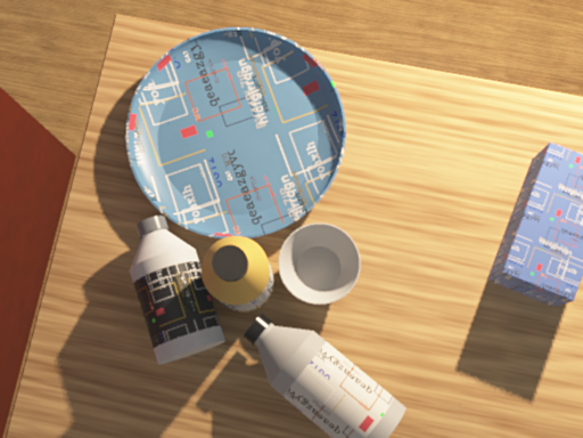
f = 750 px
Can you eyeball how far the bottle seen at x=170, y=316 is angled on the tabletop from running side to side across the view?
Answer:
71 degrees
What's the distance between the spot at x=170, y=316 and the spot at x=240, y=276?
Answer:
116 mm
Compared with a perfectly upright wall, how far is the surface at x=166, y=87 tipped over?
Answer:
66 degrees
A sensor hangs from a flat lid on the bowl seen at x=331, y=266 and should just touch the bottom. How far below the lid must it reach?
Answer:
39 mm
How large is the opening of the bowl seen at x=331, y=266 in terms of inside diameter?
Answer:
78 mm
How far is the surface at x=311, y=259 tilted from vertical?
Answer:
90 degrees
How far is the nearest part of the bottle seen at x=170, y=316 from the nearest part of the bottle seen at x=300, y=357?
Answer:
18 mm
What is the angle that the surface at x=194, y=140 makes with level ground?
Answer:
0 degrees
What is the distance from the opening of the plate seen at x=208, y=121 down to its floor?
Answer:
21 mm
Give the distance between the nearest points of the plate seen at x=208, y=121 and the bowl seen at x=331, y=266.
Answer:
15 mm
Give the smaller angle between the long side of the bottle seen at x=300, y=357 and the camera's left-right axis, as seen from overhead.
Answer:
39 degrees
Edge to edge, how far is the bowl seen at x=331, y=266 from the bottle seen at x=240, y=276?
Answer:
7 mm
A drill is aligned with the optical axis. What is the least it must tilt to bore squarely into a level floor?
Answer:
11 degrees
